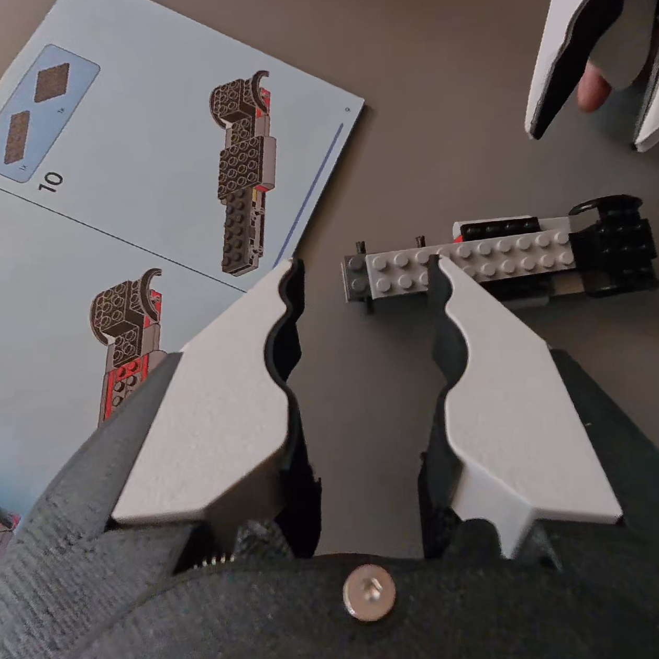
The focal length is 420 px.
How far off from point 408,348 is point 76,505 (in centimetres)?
12.0

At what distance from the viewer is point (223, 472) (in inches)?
2.82

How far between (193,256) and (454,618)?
14.5 cm

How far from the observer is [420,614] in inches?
1.95

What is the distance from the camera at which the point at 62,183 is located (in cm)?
16.4

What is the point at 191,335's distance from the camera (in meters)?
0.160

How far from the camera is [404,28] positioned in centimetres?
18.1

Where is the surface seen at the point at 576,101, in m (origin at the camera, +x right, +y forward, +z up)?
(0.117, 0.182, 0.108)

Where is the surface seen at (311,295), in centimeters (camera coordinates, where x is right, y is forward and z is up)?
(-0.6, 16.5, 1.4)

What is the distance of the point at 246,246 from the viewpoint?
0.165 meters

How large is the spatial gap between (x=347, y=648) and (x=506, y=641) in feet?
0.057

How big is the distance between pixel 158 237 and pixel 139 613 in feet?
0.448

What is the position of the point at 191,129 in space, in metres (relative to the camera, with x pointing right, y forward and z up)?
(-0.053, 0.170, 0.081)

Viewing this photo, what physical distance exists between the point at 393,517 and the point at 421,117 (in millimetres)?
164

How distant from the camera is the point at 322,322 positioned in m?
0.164

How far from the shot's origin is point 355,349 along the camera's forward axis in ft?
0.537

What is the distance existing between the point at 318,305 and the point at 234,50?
0.372 feet

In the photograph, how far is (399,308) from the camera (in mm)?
166
